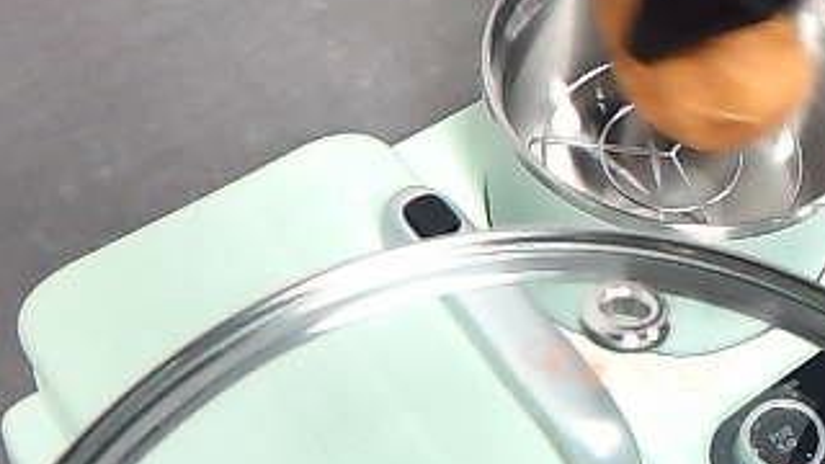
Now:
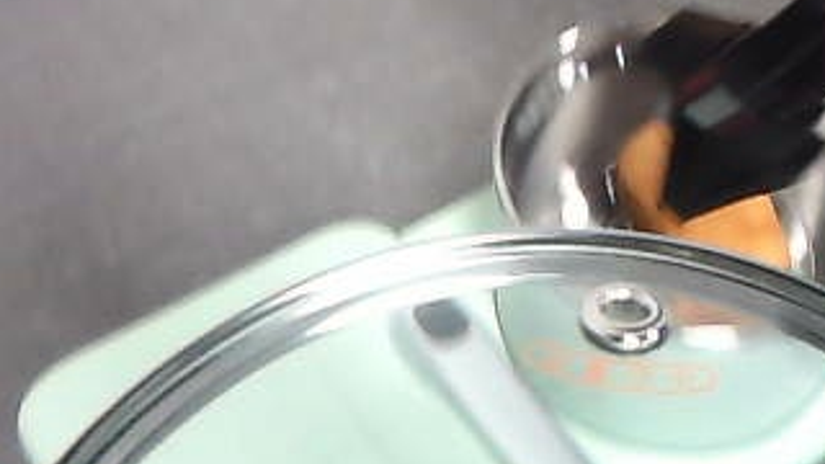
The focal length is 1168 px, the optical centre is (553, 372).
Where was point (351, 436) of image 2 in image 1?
[345, 336]
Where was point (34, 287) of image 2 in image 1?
[30, 204]
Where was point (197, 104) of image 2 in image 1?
[187, 23]
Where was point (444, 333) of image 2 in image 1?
[435, 231]
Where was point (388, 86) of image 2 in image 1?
[378, 3]
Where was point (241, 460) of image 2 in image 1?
hidden
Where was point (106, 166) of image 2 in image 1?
[99, 85]
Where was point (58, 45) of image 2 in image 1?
out of view
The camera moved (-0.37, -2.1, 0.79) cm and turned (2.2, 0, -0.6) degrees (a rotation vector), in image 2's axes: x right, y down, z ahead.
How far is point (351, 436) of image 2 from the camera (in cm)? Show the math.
In image 1: (345, 336)
Lens distortion: small
Corrected for the turn = (345, 336) rotated by (-2.2, 0, 0.6) degrees = (345, 379)
Shift in y = 379 - 436 = -57 px
Pixels from centre = 379 - 372 = 7 px
Depth = (focal length * move down - pixels from centre * move ahead) / shift = (1168 * (-2.1) - 7 * 0.79) / (-57) = (-2452.8 - 5.53) / (-57) = -2458.33 / (-57) = 43.1 cm
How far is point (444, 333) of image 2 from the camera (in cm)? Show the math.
In image 1: (435, 231)
Lens distortion: small
Corrected for the turn = (435, 231) rotated by (-2.2, 0, 0.6) degrees = (437, 275)
Shift in y = 275 - 333 = -58 px
Pixels from centre = 275 - 372 = -97 px
Depth = (focal length * move down - pixels from centre * move ahead) / shift = (1168 * (-2.1) - (-97) * 0.79) / (-58) = (-2452.8 - (-76.63)) / (-58) = -2376.17 / (-58) = 41.0 cm
